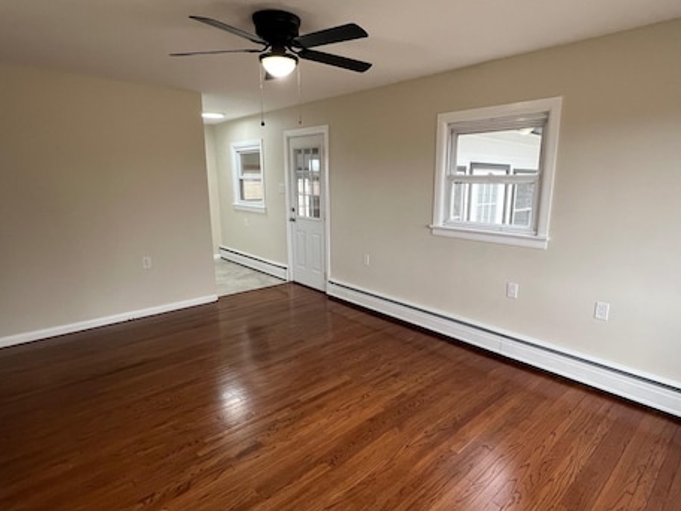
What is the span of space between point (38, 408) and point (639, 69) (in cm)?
441

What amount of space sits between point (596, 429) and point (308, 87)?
3.82 m

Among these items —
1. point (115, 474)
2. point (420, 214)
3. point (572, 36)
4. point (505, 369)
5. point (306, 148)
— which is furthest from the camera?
point (306, 148)

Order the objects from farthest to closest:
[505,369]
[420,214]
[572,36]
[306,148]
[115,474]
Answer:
[306,148]
[420,214]
[505,369]
[572,36]
[115,474]

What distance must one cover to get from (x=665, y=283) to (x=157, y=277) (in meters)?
4.57

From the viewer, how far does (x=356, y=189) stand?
4.42m

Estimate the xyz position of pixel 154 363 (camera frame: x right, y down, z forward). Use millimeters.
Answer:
(-1495, 886, 3226)

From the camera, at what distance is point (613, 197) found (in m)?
2.49

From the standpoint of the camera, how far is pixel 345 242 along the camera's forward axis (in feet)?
15.4

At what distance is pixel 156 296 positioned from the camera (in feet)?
14.5

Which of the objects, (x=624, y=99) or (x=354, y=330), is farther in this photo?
(x=354, y=330)

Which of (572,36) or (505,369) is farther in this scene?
(505,369)

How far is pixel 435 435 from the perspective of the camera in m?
2.24

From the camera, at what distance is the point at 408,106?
3711 mm

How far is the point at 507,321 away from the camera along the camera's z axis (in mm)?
3182

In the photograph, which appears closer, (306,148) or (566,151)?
(566,151)

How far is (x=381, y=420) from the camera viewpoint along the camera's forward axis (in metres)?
2.39

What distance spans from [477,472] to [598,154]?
2.17 meters

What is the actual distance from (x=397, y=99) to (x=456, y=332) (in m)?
2.33

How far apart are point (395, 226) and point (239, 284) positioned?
2.61m

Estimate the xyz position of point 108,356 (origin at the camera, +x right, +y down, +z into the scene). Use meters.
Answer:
(-1.95, 0.86, 3.39)

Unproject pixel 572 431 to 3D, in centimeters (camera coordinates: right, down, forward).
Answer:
(142, 107, 223)

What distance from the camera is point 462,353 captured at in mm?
3311
